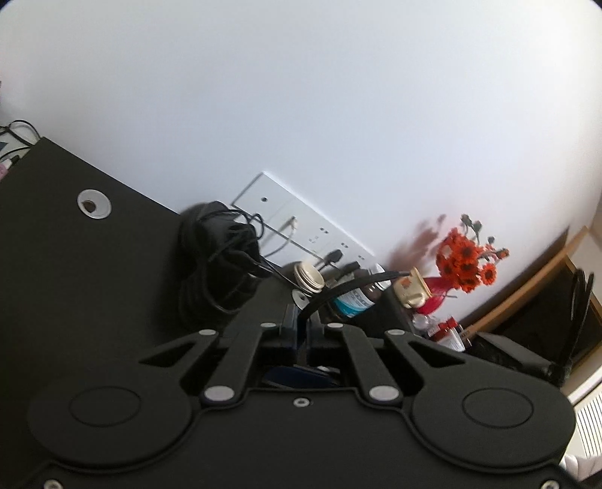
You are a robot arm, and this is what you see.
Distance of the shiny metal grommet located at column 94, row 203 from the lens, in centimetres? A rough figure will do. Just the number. 33
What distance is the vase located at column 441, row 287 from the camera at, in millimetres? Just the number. 741
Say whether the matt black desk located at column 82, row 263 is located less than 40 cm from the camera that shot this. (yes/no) yes
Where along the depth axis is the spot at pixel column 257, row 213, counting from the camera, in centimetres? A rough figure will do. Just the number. 56
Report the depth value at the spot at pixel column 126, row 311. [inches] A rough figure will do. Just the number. 11
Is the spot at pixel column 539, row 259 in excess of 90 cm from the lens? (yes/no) yes
